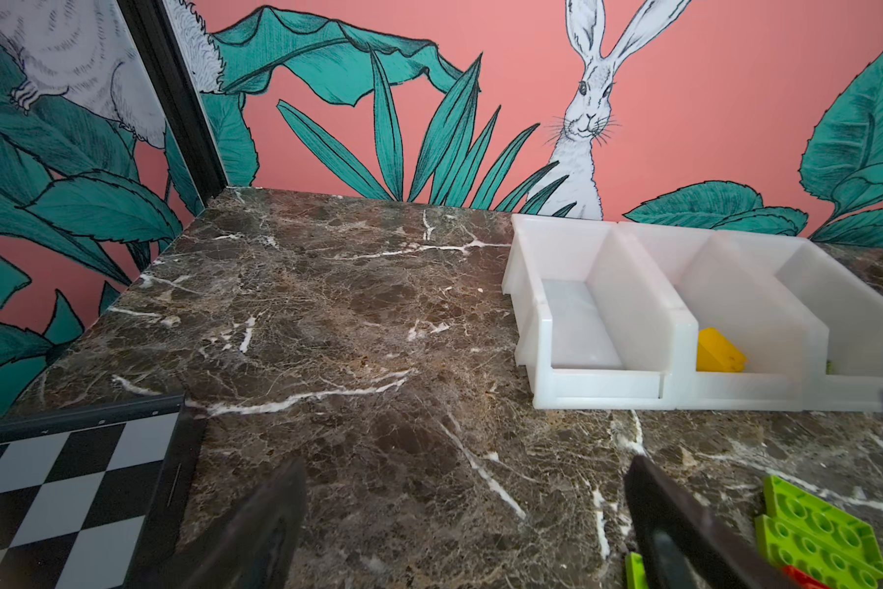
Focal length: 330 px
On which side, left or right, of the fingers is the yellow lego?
Right.

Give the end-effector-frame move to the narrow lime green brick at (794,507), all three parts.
Right by 24.4 cm, down by 15.6 cm and forward by 8.4 cm.

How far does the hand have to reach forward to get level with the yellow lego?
Around 18.2 cm.

